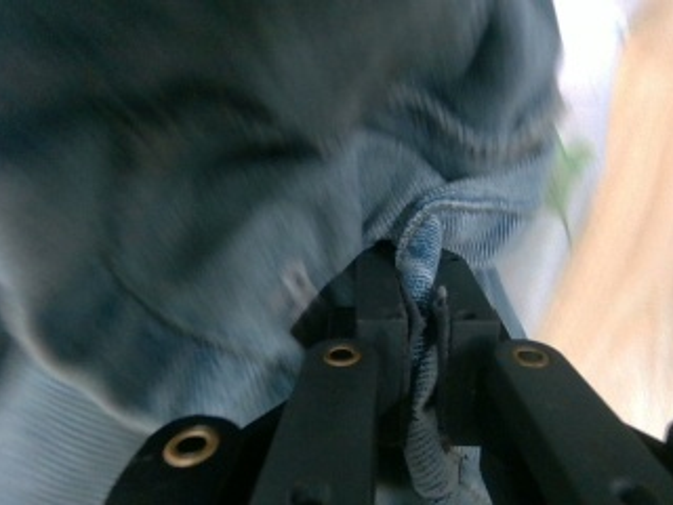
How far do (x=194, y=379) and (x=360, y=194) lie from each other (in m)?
0.05

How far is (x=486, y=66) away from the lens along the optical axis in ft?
0.37

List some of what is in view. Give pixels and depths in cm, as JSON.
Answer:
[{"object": "denim garment", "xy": [425, 257], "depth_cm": 9.5}]

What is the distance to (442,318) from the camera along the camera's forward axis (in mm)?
81

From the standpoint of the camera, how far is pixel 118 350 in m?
0.10

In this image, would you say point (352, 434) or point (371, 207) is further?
point (371, 207)

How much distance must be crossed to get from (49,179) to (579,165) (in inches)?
6.81

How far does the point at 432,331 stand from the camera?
8.8 centimetres

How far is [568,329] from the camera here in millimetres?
146

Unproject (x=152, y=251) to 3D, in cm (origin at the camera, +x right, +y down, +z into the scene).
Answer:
(-3.9, 0.0, 10.0)

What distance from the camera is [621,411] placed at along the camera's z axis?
134 mm

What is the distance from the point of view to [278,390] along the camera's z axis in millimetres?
97

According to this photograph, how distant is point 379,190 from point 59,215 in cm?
6.8

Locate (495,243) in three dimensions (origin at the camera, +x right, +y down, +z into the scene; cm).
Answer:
(4.2, -0.3, 11.8)

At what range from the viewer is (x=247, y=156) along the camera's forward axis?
0.337 ft

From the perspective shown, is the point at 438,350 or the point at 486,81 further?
the point at 486,81

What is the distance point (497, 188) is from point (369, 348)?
65 millimetres

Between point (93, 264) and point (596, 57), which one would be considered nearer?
point (93, 264)
